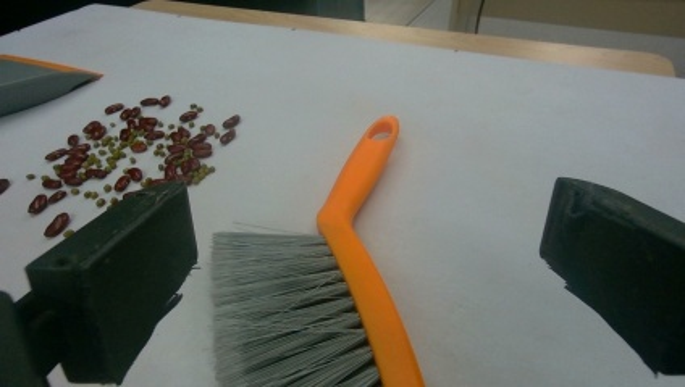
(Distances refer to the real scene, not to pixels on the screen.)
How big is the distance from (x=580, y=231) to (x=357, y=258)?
11.0 centimetres

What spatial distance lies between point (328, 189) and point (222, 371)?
0.393 feet

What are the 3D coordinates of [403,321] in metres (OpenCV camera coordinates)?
(0.029, 0.059, 0.163)

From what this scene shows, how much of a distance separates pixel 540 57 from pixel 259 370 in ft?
1.320

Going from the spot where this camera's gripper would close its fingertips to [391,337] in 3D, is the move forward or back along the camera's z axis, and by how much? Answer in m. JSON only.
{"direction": "forward", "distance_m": 0.033}

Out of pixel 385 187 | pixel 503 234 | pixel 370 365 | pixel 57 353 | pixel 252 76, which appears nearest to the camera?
pixel 57 353

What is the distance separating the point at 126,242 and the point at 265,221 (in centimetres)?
14.9

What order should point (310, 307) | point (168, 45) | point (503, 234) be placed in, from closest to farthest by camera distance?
1. point (310, 307)
2. point (503, 234)
3. point (168, 45)

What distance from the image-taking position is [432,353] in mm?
152

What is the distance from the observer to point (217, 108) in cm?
31.0

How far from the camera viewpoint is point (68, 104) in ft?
1.107

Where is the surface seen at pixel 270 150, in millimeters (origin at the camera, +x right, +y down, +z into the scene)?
(-53, -33, 262)

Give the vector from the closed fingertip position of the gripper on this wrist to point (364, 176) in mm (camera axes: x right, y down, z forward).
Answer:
(5, -19, 101)

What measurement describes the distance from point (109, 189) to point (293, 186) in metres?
0.129

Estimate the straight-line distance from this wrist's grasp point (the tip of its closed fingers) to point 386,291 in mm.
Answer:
63

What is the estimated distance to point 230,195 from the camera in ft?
0.754

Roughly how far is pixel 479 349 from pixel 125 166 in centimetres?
26.2

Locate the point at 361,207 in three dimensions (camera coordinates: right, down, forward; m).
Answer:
(0.012, 0.008, 0.215)

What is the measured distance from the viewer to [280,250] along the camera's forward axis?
7.50 inches

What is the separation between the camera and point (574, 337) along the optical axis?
0.500ft

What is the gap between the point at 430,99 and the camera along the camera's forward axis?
299 millimetres

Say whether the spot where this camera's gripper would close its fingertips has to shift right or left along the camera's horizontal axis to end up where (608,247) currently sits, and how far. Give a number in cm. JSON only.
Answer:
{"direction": "right", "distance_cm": 4.1}

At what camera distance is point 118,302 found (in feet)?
0.198

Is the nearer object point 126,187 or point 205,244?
point 205,244

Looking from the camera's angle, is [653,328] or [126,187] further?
[126,187]

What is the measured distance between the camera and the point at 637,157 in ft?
0.758

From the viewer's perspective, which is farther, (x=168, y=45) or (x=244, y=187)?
(x=168, y=45)
